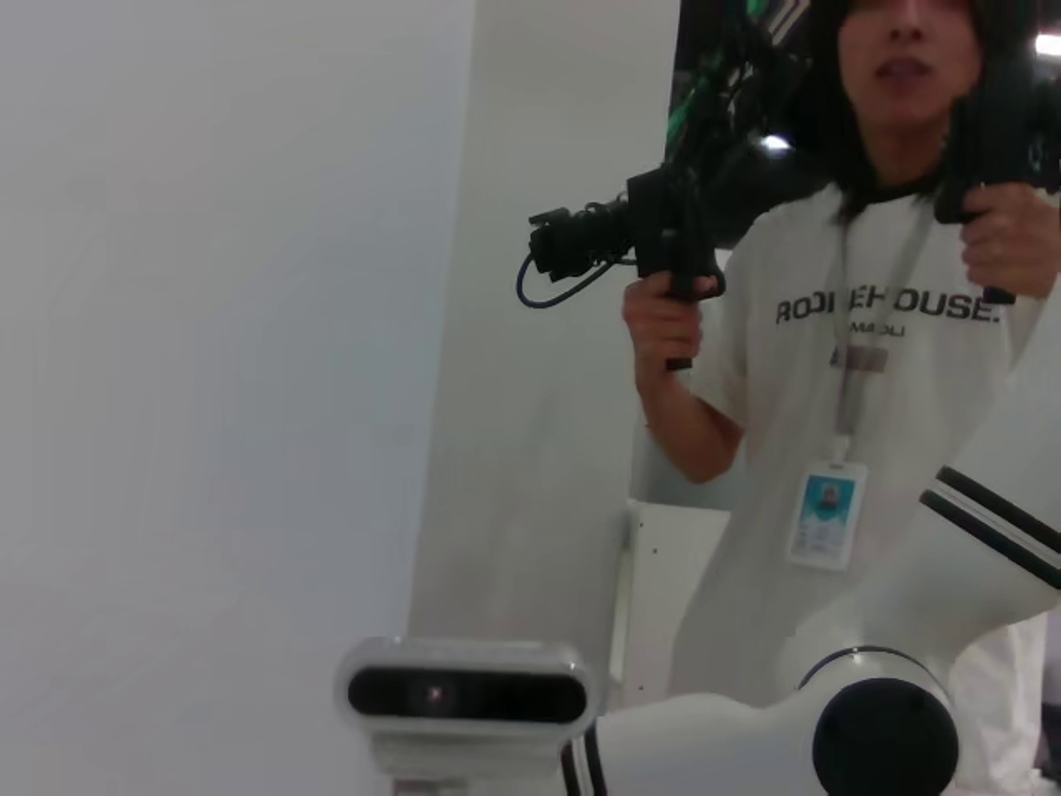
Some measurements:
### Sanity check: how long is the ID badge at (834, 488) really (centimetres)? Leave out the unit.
10.3

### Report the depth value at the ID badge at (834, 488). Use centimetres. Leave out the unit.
97.5

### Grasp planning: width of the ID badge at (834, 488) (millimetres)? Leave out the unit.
57

